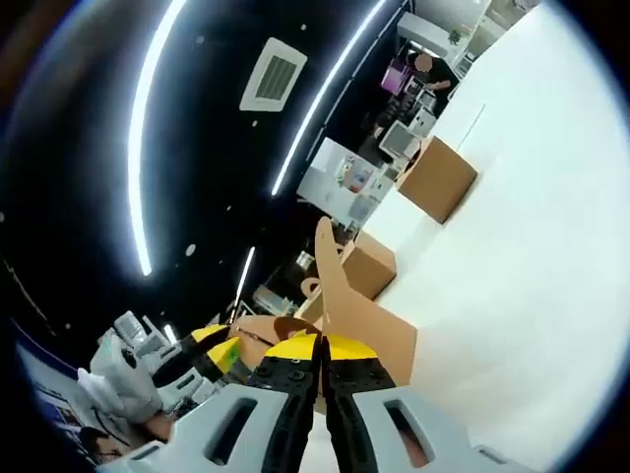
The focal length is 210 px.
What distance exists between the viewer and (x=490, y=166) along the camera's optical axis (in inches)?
7.41

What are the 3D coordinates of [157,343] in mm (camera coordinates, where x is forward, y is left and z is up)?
(1573, 1835, -1193)

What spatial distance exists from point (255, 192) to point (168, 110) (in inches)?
102.16

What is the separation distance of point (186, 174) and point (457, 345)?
104.95 inches

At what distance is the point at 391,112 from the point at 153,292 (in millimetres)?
5984

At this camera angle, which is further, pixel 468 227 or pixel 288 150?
pixel 288 150

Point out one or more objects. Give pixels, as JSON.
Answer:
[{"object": "broad white worktable", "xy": [532, 227]}]

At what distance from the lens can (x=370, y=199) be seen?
3.350m

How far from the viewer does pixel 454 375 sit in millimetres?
96

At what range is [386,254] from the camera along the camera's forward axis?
0.356 meters

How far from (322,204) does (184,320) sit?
4.705m

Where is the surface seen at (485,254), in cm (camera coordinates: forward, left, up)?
(14.0, -14.6, -1.5)

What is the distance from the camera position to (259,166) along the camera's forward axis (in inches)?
131.26

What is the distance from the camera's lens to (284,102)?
251.4 centimetres

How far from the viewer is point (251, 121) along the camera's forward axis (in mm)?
2377

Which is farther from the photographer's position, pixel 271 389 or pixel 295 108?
pixel 295 108

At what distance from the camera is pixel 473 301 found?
127 millimetres

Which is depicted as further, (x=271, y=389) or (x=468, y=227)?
(x=468, y=227)
